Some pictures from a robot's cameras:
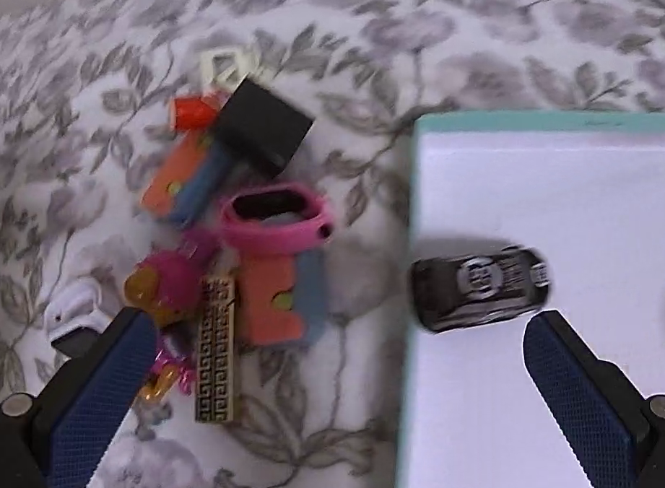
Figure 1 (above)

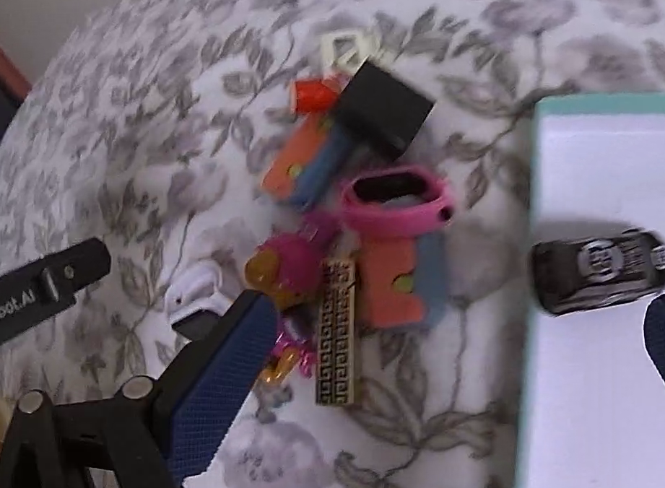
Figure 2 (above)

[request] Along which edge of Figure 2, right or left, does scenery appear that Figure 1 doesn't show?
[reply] left
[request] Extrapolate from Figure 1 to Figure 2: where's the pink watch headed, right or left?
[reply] right
